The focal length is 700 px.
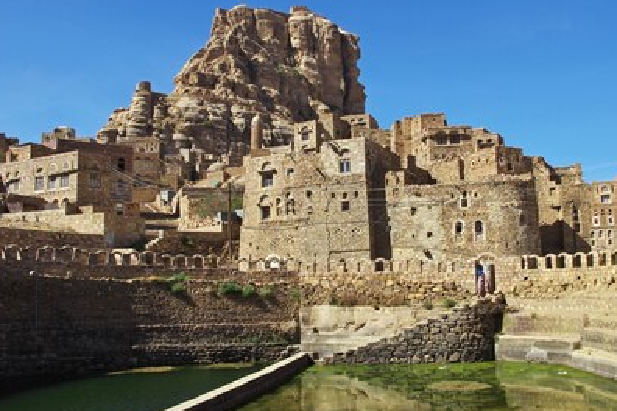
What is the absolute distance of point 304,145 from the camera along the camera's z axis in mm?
53178

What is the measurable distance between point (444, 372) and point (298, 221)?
62.4 feet

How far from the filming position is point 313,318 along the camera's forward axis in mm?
31308

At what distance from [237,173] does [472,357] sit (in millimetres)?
35351

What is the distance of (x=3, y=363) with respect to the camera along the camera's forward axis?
81.1ft

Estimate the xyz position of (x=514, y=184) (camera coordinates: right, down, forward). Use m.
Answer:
(11.80, -1.20, 39.77)

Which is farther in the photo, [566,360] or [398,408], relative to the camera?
[566,360]

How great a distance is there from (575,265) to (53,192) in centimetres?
3232

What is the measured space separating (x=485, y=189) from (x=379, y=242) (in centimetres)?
695

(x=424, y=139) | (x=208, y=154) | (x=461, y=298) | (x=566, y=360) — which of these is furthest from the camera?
(x=208, y=154)

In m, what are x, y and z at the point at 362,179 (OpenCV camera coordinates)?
(3.22, -1.54, 41.79)

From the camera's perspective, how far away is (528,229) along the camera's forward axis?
39689 mm

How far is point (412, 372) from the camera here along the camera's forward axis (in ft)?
83.0

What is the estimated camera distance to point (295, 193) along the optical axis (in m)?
42.9

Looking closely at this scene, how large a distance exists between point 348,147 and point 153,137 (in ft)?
110

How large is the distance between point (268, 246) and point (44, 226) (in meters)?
12.9

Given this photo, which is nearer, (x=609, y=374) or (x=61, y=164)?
(x=609, y=374)

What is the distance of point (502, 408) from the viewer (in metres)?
18.6

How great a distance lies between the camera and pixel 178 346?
2950 cm

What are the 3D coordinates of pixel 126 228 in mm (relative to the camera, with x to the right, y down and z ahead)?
(-9928, 1238, 38551)

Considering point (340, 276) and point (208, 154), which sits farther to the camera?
point (208, 154)

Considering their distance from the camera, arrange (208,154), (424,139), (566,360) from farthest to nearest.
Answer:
(208,154) > (424,139) > (566,360)

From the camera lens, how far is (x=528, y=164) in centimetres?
4870
